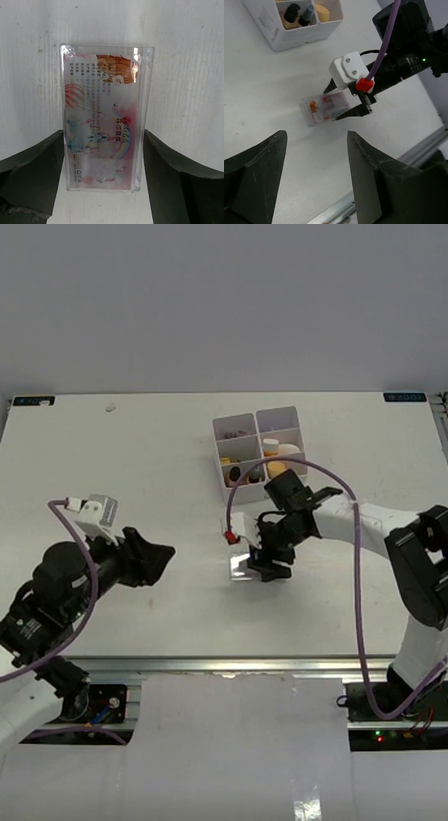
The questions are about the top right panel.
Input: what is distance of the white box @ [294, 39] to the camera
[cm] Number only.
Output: 39.7
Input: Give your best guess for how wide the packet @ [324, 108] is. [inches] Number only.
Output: 2.5
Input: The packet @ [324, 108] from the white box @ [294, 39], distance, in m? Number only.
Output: 0.165
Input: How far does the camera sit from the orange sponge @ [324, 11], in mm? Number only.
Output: 409
